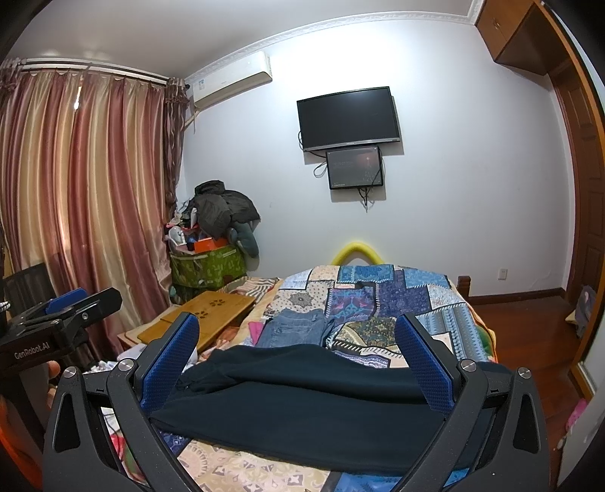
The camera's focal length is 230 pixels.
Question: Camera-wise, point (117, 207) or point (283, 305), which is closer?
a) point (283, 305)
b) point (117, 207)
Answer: a

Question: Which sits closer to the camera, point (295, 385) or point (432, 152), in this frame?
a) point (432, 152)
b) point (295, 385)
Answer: b

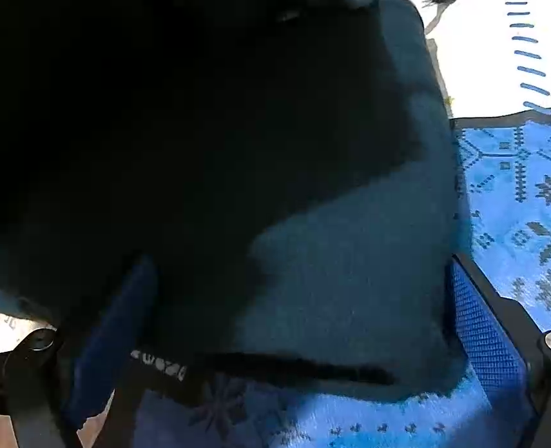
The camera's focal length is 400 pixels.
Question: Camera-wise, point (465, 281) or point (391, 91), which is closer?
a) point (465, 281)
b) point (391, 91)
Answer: a

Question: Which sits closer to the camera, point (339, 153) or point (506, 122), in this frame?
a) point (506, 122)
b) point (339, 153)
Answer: b

